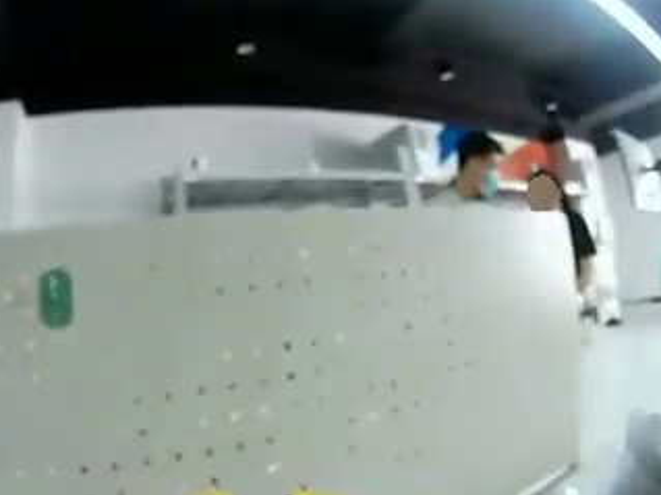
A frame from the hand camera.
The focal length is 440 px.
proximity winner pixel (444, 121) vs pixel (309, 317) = pixel (309, 317)
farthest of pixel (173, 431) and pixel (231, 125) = pixel (231, 125)
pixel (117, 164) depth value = 2.60m
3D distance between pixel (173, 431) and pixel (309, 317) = 0.15m
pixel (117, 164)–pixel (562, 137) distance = 4.53m
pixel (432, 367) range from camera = 0.42m
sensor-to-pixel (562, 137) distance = 4.46m
